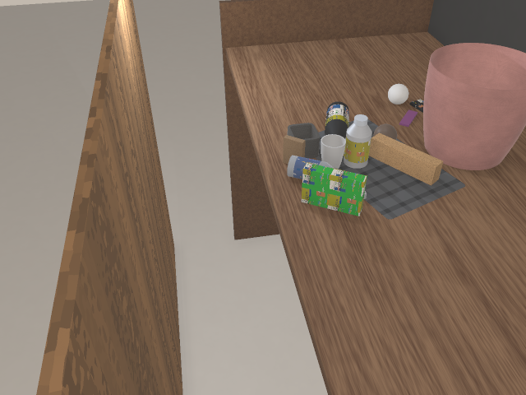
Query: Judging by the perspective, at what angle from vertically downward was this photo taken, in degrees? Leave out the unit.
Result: 51
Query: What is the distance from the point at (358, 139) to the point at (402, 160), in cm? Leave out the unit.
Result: 11
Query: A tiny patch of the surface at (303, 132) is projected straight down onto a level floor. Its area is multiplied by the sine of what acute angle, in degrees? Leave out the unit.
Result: 0
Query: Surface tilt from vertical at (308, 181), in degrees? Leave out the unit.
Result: 0
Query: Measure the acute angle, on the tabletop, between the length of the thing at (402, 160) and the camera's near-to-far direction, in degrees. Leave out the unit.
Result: 44
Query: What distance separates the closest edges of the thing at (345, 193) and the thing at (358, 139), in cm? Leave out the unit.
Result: 14
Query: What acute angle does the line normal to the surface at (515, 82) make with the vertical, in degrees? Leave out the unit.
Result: 85
